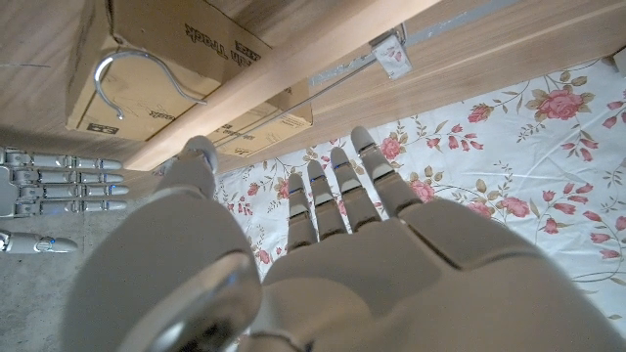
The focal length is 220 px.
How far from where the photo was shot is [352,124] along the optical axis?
49.8 cm

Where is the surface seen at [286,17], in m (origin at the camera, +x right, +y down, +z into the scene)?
(-0.021, -0.145, 0.208)

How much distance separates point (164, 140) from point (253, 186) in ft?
1.448

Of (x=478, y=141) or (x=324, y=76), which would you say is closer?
(x=324, y=76)

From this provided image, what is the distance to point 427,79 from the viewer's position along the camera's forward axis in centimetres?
36.5

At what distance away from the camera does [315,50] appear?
145 millimetres

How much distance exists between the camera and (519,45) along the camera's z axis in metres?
0.317

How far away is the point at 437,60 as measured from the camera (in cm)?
31.8

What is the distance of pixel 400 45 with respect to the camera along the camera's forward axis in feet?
0.487

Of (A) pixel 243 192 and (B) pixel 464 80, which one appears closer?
(B) pixel 464 80

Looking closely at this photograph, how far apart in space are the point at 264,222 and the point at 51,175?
428mm

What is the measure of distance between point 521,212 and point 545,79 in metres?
0.245

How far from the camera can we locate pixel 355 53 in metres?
0.275

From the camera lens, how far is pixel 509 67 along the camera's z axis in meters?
0.376

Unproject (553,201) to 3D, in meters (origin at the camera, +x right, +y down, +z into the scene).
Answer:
(0.453, 0.034, 0.402)

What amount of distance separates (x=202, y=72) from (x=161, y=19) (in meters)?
0.037

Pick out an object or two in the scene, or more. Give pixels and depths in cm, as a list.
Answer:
- block [292, 64]: 15.5 cm
- box [186, 59]: 16.0 cm

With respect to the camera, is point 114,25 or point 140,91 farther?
point 140,91
